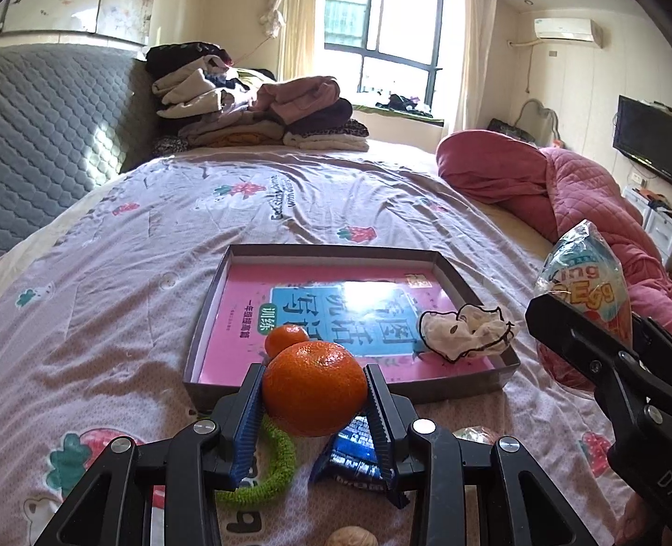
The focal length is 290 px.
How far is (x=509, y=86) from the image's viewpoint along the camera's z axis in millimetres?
2359

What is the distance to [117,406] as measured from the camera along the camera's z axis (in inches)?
6.91

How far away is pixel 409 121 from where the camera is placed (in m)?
2.629

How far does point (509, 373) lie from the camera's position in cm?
23.1

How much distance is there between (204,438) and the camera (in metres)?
0.065

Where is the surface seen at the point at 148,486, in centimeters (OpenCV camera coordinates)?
(-5.3, 6.0, 5.2)

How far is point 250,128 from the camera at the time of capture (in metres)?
1.135

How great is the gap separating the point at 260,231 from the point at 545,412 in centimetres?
46.6

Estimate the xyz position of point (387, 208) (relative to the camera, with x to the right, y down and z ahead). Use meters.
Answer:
(0.112, -0.138, 0.606)

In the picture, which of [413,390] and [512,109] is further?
[512,109]

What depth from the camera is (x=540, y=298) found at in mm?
93

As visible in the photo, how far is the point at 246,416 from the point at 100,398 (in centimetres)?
21.4

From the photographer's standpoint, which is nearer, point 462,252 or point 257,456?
point 257,456

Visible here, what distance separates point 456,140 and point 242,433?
1016mm

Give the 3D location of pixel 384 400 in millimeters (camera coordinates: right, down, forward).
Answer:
(17, 43, 91)

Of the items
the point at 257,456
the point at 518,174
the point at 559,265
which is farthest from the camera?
the point at 518,174

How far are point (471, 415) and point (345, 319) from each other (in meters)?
0.163

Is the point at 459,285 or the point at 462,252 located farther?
the point at 462,252

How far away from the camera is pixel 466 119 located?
2.419 m

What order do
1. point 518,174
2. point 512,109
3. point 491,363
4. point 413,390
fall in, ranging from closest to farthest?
point 413,390 < point 491,363 < point 518,174 < point 512,109

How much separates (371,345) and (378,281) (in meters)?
0.117

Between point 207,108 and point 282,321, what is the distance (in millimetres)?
1146

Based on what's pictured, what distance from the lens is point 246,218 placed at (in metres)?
0.492
